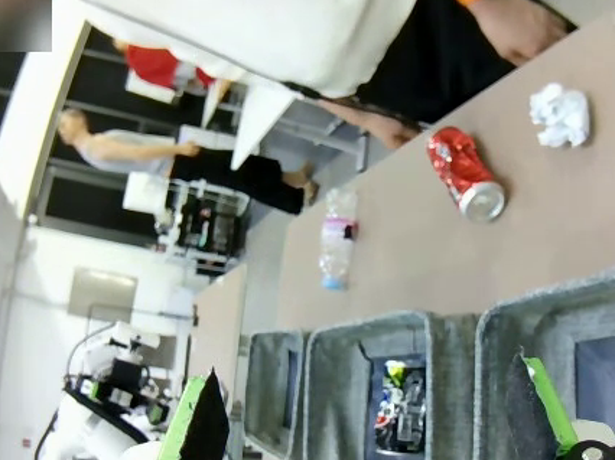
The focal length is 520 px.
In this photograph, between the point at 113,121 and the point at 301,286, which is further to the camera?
the point at 113,121

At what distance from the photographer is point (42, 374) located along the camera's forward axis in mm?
4749

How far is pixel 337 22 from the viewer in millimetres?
675

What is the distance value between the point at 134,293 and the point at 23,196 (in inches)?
63.99

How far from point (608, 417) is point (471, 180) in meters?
0.281

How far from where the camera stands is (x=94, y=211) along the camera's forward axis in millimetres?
5461

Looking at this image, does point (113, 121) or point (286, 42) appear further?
point (113, 121)

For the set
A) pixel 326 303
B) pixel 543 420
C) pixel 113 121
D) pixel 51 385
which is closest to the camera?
pixel 543 420

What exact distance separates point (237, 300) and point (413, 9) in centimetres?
137.2

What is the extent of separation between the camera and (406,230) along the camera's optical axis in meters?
0.728

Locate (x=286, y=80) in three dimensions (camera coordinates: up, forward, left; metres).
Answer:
(0.226, 0.777, 0.033)

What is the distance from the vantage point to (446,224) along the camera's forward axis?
63.9cm

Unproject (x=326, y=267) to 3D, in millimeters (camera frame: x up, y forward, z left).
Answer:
(-62, 868, -32)

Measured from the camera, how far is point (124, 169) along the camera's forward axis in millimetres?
3110

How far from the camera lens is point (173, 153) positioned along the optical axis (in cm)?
301.7

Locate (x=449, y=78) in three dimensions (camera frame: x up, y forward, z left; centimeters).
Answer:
(23.2, 76.4, -21.4)

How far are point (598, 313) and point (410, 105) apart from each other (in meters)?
0.517

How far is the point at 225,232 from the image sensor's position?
14.120 feet

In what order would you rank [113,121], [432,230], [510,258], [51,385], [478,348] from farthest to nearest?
[113,121], [51,385], [432,230], [510,258], [478,348]

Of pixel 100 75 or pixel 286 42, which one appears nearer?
pixel 286 42

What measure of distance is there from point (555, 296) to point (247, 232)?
13.489 ft

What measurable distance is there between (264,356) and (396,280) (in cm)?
43.2

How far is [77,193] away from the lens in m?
5.449
